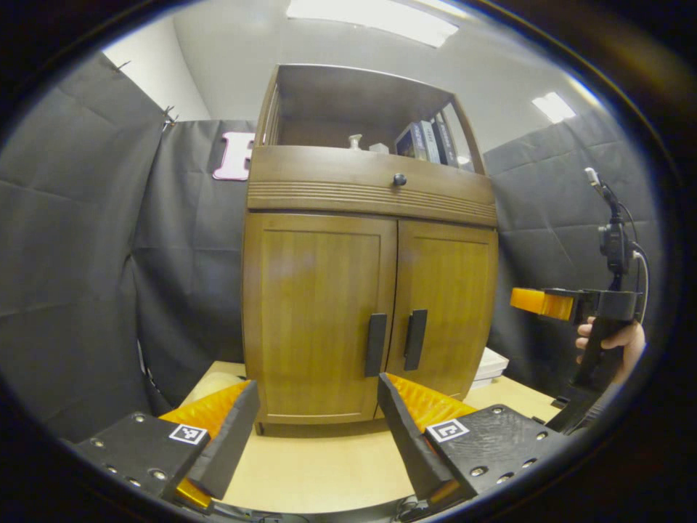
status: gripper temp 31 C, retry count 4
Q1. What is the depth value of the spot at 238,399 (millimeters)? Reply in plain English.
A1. I'd estimate 104 millimeters.

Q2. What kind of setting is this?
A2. It's an indoor area enclosed by dark fabric partitions, with a wooden cabinet on a light wood-look surface.

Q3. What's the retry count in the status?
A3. The retry count is 4.

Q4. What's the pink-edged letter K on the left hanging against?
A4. It's an E, not a K; black curtain

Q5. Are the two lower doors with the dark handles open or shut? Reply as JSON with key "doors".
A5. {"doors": "shut"}

